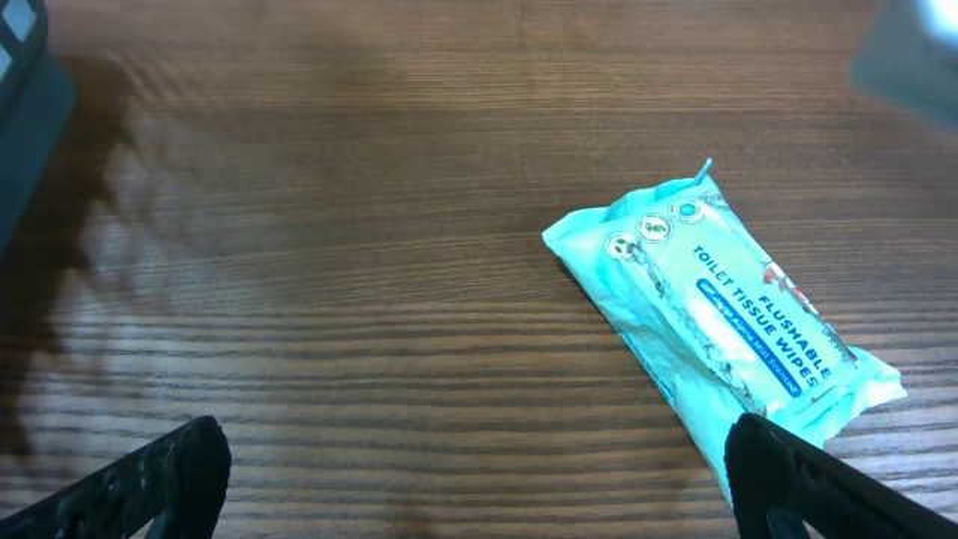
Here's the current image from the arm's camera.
Straight-line range from the fingertips to the wipes pack @ (740, 351): 4.7 in.
